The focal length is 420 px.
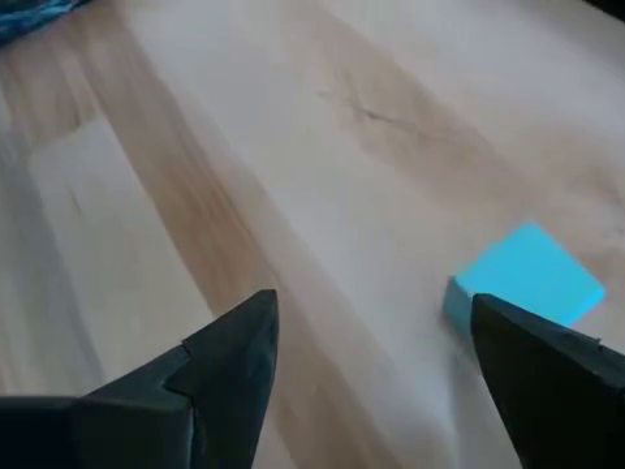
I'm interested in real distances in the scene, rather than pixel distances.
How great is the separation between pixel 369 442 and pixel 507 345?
0.208ft

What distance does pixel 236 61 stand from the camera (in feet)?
0.733

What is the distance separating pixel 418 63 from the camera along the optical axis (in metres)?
0.197

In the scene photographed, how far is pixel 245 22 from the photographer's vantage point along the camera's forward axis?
0.237 metres

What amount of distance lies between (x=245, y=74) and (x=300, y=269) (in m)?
0.114

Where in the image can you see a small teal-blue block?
(525, 279)

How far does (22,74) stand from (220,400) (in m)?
0.269

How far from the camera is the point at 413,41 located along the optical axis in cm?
20.5

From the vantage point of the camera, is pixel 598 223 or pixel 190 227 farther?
pixel 190 227

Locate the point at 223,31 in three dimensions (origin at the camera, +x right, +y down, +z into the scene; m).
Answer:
(-0.049, -0.112, 0.237)

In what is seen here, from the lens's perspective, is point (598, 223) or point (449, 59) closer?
point (598, 223)

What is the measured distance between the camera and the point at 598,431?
0.059 m

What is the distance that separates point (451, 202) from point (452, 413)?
7.6 cm

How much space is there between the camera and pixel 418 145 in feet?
0.575

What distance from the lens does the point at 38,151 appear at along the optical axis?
221mm

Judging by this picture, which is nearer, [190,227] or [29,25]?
[190,227]

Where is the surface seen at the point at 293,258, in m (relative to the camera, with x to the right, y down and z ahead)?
(-0.007, 0.009, 0.163)

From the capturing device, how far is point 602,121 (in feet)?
0.532
